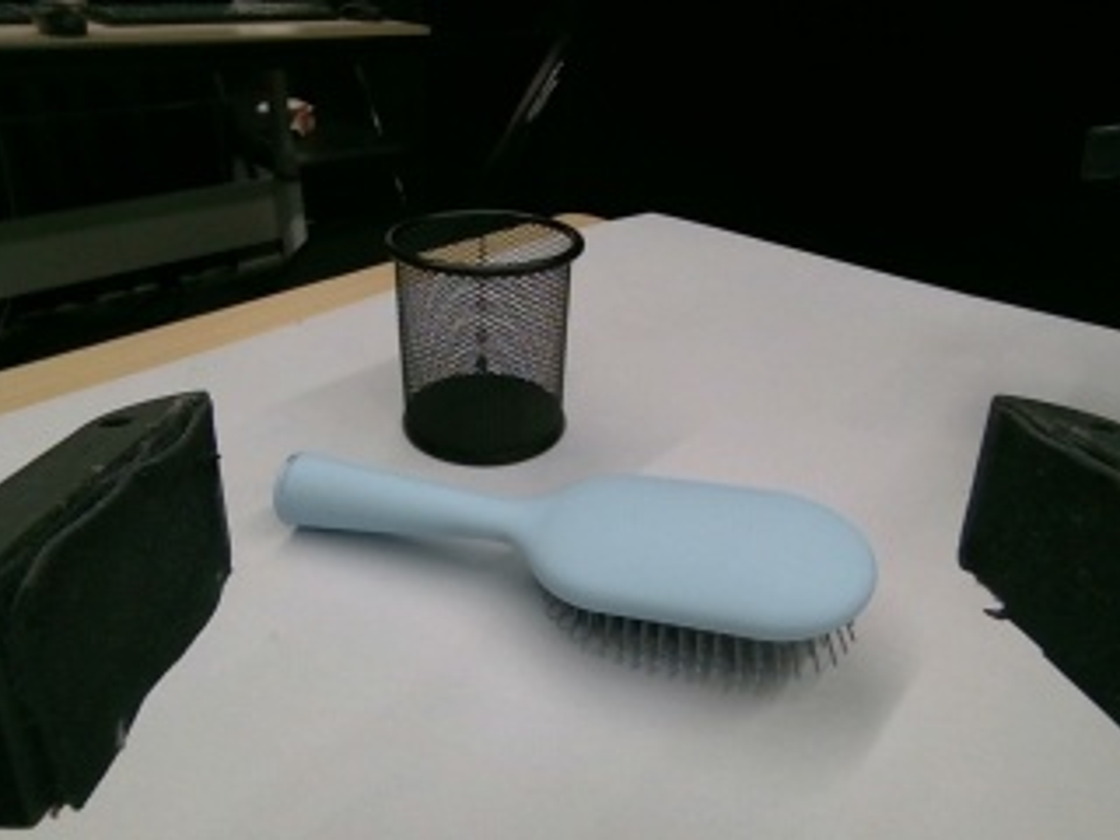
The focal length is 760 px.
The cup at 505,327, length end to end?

Best guess, 12.8 centimeters.

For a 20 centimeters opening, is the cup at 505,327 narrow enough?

yes

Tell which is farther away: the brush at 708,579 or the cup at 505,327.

That would be the cup.

